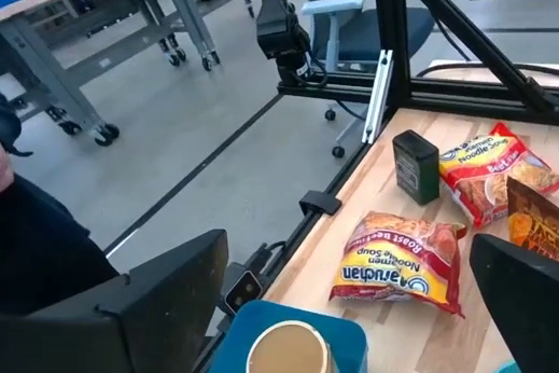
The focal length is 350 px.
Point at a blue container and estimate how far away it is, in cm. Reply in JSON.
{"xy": [262, 314], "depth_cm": 32.7}
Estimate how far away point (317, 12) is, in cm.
140.0
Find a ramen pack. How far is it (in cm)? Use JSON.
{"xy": [492, 157], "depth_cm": 41.5}
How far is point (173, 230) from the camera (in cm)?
173.4
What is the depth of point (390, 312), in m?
0.364
